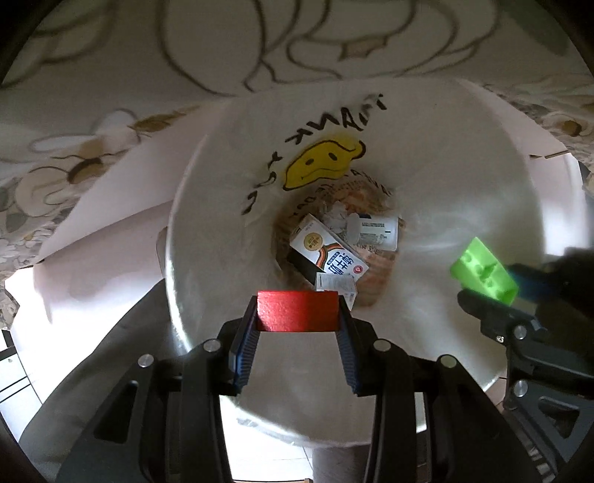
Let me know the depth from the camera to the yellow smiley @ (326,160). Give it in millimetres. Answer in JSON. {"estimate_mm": 234}
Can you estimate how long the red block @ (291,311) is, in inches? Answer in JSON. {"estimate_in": 1.5}
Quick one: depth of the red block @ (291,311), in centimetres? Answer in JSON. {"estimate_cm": 10.4}
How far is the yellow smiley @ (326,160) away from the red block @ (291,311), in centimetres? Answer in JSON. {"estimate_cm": 18.3}
